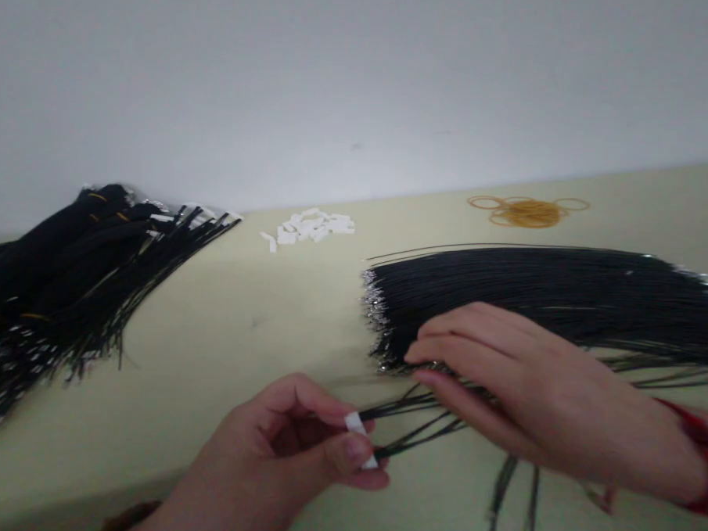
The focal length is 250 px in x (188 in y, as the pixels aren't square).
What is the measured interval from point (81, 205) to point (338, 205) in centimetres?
39.8

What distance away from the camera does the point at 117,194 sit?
0.363 metres

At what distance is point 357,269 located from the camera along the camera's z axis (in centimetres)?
30.7

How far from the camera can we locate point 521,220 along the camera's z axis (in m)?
0.371

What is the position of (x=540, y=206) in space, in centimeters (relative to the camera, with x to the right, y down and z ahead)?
(26.8, -11.4, 39.0)

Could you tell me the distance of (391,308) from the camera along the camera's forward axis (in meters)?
0.246

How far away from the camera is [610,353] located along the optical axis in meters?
0.210

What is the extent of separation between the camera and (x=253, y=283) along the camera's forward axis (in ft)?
0.957

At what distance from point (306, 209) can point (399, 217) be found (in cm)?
16.0

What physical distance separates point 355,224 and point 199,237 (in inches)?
9.75

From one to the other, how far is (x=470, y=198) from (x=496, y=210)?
0.062m

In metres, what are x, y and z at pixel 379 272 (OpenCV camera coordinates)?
(0.029, 0.011, 0.295)

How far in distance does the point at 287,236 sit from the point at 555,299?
1.068ft

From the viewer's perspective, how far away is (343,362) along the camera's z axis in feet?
0.685

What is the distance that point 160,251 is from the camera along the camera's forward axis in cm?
34.0

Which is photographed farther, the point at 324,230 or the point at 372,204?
the point at 372,204

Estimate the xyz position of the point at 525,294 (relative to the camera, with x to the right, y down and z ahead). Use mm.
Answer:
(164, 37, 255)

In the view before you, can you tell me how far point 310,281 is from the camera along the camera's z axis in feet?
0.958

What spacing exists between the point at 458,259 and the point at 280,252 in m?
0.229
